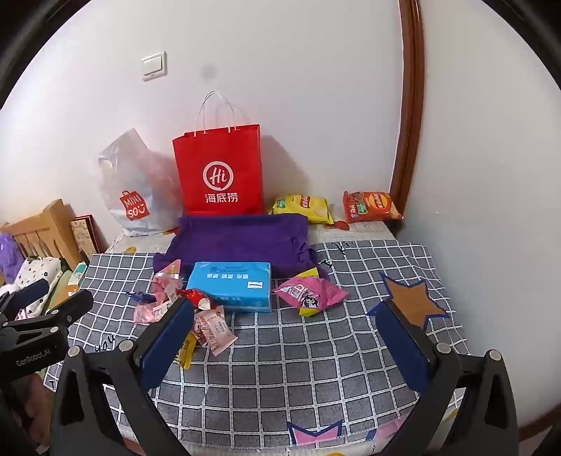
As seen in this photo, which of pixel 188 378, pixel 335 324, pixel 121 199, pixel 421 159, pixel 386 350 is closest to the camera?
pixel 188 378

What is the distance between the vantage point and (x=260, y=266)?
1.349 feet

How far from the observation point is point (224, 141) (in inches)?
19.09

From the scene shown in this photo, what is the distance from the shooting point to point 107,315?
341 mm

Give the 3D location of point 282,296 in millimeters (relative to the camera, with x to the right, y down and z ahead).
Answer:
(-5, 103, 381)

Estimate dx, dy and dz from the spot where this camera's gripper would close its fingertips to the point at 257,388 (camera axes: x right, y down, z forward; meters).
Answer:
(-0.043, 0.191, 0.141)

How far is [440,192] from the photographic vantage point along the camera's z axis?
0.490m

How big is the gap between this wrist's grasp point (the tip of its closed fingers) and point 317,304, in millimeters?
262

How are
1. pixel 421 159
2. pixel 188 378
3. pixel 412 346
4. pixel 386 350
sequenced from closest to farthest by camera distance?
pixel 412 346 < pixel 188 378 < pixel 386 350 < pixel 421 159

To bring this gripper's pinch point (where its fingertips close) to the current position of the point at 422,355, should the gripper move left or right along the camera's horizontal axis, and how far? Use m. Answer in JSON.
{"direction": "right", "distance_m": 0.051}

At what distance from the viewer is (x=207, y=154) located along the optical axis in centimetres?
50.2

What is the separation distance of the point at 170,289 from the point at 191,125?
0.480 meters

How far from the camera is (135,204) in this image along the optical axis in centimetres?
52.4

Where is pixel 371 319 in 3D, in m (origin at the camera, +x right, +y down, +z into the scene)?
(0.164, 0.152, 0.368)

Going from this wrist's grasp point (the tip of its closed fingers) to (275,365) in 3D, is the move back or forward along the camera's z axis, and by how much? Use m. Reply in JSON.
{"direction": "forward", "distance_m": 0.171}

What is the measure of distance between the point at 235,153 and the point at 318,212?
0.291 meters

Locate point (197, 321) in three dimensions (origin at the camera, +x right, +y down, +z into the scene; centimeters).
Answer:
(-14.2, 13.4, 31.2)

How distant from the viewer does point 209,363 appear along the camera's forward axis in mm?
292

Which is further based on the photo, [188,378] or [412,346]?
[188,378]

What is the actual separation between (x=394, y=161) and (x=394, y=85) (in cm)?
27.6

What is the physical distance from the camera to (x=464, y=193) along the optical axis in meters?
0.396

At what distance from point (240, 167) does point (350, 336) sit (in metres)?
0.464

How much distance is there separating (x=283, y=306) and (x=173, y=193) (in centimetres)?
46.4

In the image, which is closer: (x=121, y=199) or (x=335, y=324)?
(x=335, y=324)

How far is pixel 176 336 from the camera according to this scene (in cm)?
8.5

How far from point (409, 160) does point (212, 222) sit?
26.18 inches
